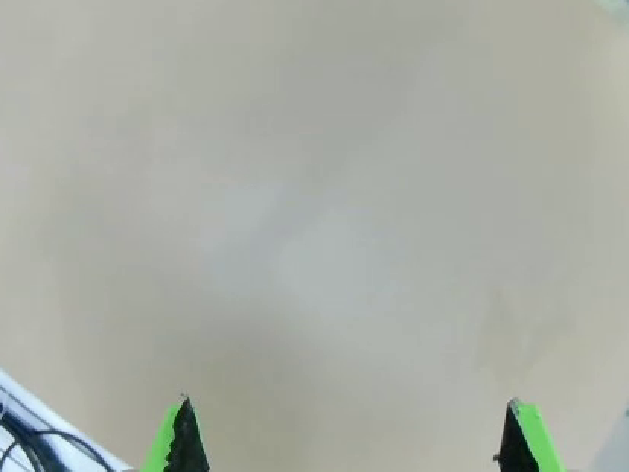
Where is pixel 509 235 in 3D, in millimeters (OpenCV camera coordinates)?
(163, -1, 444)

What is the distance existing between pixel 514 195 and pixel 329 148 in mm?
162

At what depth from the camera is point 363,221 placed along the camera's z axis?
42.2 cm

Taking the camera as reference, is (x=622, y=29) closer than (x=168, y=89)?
No

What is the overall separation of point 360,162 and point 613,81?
281mm

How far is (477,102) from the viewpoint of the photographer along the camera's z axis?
1.468 feet

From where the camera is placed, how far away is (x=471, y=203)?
44.0cm

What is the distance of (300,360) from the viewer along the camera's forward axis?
407mm

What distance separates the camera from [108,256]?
388mm

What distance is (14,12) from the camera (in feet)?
1.263

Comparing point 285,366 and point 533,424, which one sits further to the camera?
point 285,366

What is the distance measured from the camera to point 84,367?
0.378 m

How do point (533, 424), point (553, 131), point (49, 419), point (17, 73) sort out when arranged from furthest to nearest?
point (49, 419) → point (553, 131) → point (17, 73) → point (533, 424)

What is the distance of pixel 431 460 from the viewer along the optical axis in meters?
0.419

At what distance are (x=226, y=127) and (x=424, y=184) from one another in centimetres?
16.1

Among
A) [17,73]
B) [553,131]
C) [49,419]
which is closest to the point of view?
[17,73]

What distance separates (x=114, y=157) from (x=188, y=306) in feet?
0.406

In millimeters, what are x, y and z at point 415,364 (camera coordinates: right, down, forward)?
(78, 101, 422)

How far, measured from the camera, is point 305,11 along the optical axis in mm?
427

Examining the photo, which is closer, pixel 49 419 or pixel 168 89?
pixel 168 89

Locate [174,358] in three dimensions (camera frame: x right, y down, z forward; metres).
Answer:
(-0.103, 0.089, 0.391)

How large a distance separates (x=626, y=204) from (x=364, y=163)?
0.863ft

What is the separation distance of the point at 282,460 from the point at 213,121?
26.3cm
